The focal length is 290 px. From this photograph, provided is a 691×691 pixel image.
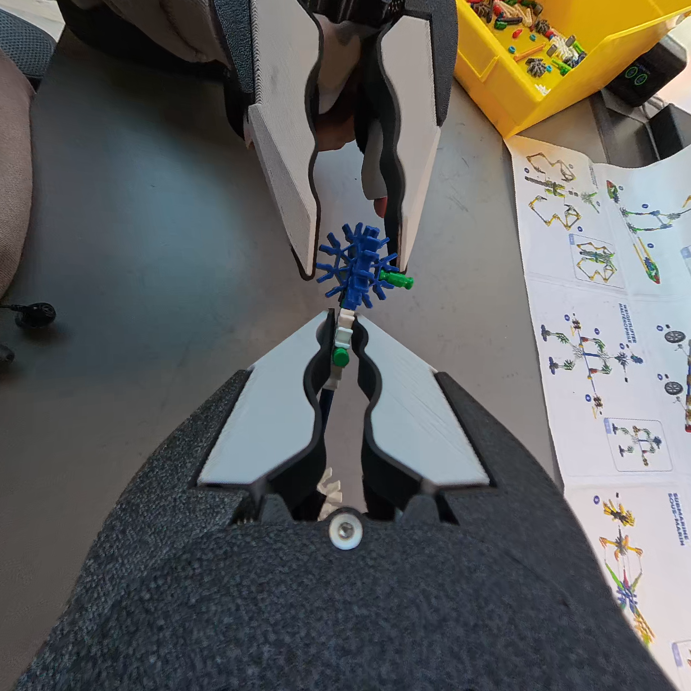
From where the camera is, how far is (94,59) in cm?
21.3

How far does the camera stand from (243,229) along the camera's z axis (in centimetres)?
21.2

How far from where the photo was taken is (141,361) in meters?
0.17

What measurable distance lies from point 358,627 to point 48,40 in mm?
485

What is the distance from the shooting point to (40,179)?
182mm

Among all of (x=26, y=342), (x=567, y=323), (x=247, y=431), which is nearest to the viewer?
(x=247, y=431)

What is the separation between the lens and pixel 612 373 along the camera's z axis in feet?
0.92

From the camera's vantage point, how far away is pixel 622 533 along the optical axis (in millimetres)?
234

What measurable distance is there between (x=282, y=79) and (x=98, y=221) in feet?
0.51

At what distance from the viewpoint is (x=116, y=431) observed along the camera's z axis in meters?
0.16

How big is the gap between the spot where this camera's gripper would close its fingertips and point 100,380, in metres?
0.14

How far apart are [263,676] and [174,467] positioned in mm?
43

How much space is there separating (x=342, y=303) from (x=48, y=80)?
0.889 feet

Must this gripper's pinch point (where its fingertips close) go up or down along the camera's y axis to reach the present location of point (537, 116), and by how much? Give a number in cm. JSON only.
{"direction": "up", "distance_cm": 23.8}

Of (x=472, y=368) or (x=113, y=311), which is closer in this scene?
(x=113, y=311)

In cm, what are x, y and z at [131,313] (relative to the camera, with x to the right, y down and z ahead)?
(-13.0, -1.9, 17.7)

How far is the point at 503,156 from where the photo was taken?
0.32 m

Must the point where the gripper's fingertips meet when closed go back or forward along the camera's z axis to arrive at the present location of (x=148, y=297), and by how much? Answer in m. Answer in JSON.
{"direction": "forward", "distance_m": 0.029}

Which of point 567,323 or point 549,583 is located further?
point 567,323

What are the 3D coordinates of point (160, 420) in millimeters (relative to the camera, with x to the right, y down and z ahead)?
(-106, 43, 166)

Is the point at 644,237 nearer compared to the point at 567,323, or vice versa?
the point at 567,323

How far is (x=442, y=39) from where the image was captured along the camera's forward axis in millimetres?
124

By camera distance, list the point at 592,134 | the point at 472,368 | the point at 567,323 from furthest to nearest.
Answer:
1. the point at 592,134
2. the point at 567,323
3. the point at 472,368

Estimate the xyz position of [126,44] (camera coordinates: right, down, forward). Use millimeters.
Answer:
(-163, -225, 217)

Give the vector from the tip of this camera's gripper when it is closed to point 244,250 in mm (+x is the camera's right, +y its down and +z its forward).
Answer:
(-73, -54, 55)

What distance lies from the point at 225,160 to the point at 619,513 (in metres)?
0.42

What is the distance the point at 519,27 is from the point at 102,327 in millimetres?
618
